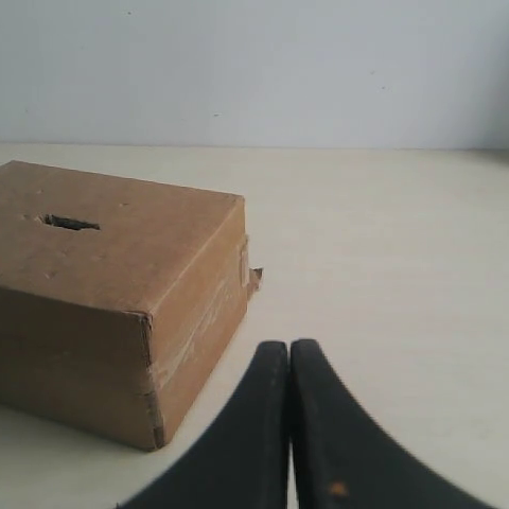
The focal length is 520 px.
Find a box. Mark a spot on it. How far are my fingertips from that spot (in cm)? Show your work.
Where the fingertips would meet: at (286, 380), depth: about 12.0 cm
Box: at (91, 292), depth: about 26.5 cm
Forward = object depth - fingertip depth = 26.5 - 12.0 = 14.5 cm
Right of the fingertips: about -9.7 cm
Down from the fingertips: about -0.4 cm
Straight-line distance = sqrt(forward^2 + right^2 + down^2) = sqrt(14.5^2 + (-9.7)^2 + (-0.4)^2) = 17.4 cm
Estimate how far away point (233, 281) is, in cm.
35.8
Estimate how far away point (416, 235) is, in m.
0.500
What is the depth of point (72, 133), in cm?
69.4
